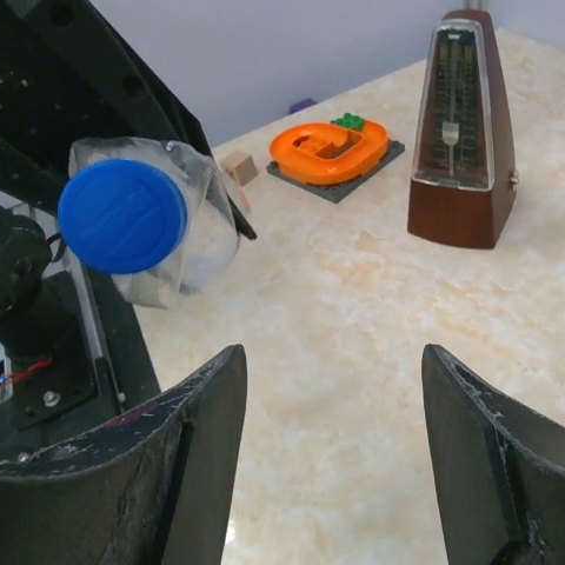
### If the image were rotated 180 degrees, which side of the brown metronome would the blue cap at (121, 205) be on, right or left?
Right

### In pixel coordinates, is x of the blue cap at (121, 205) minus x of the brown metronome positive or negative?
Negative

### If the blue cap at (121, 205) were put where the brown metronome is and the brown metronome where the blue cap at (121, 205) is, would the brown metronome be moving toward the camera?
Yes

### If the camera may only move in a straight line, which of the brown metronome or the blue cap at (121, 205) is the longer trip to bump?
The brown metronome

